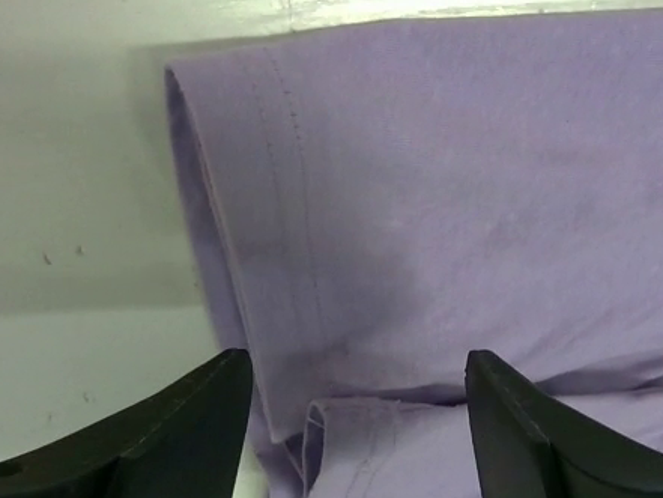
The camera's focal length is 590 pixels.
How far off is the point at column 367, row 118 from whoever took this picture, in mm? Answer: 139 millimeters
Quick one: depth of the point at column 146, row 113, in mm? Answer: 136 millimeters
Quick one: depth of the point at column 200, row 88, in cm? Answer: 12.3 centimeters
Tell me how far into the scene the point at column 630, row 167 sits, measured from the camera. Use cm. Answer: 16.4 centimeters
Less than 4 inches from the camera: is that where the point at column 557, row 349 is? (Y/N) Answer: N
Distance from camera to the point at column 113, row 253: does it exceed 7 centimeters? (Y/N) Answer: Y
